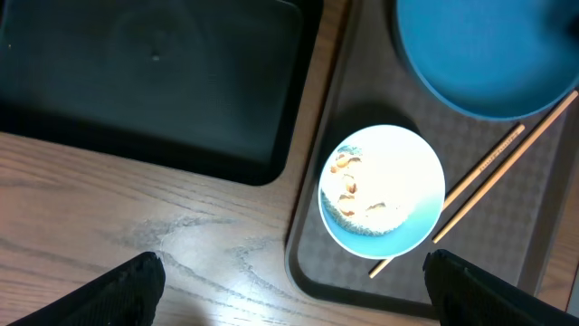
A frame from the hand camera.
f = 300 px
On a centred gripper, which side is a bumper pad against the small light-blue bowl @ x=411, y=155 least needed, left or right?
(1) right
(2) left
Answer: (2) left
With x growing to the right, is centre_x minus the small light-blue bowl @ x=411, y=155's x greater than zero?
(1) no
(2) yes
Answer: (1) no
